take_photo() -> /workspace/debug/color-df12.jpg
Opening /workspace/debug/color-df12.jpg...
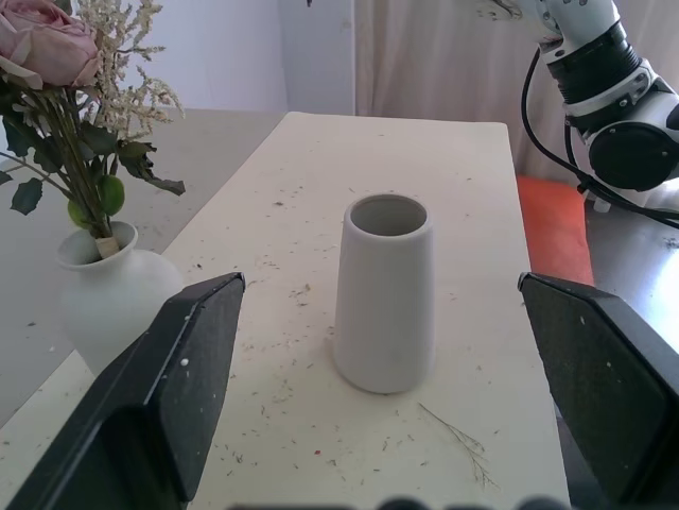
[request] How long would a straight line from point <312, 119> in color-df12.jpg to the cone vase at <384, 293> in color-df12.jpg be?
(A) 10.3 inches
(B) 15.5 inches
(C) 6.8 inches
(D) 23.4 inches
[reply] D
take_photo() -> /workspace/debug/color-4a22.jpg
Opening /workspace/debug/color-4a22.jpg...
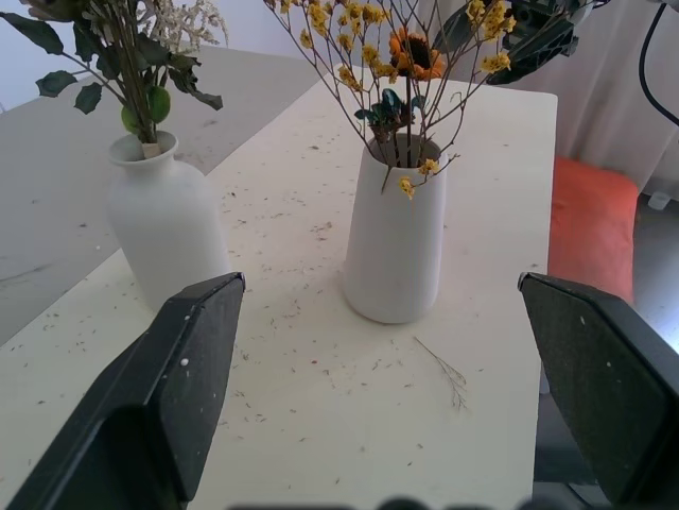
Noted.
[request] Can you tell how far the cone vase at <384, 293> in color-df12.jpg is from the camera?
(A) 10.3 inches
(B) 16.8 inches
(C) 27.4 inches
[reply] A
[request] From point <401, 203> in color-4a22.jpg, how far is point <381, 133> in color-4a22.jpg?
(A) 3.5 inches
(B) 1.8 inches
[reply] B
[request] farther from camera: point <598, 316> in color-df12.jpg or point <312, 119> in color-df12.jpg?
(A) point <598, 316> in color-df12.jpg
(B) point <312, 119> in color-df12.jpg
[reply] B
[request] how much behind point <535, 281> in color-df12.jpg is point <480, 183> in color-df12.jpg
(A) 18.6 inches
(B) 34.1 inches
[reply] A
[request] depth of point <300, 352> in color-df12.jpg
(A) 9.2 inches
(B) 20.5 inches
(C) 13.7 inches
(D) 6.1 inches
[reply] C
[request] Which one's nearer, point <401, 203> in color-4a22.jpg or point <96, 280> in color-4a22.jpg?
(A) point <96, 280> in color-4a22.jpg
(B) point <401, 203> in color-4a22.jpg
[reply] B
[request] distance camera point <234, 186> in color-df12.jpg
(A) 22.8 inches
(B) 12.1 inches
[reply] A
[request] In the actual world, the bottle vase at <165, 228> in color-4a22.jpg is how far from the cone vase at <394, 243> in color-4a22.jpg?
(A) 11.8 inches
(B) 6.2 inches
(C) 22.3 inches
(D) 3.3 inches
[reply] B
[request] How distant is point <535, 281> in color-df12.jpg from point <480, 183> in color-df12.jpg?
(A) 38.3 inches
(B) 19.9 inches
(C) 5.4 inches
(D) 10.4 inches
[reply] B
